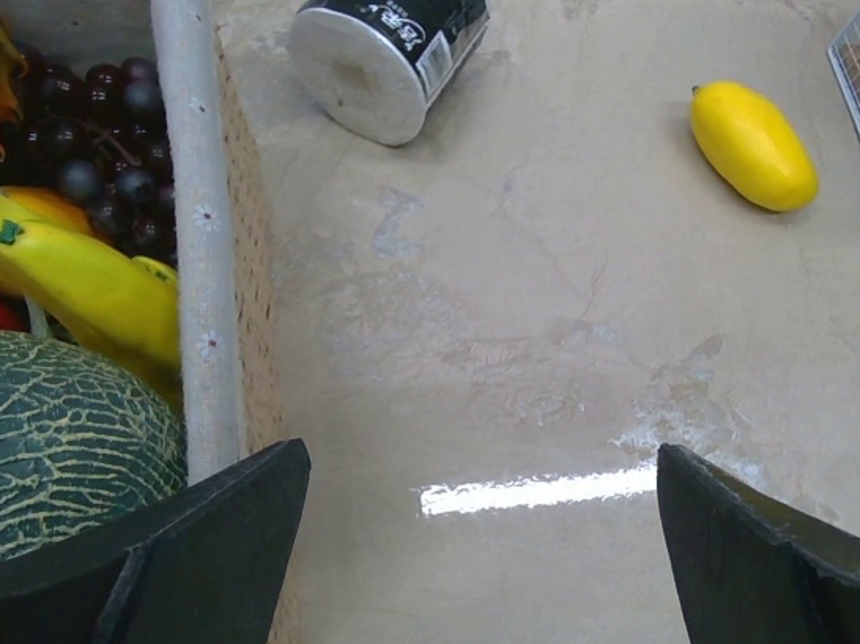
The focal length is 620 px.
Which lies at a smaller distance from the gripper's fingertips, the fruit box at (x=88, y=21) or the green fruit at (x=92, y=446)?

green fruit

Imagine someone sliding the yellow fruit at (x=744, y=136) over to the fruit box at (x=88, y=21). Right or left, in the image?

left

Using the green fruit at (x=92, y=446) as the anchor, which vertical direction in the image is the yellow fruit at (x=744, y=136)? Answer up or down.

up

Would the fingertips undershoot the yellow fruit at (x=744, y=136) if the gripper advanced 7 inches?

Yes.

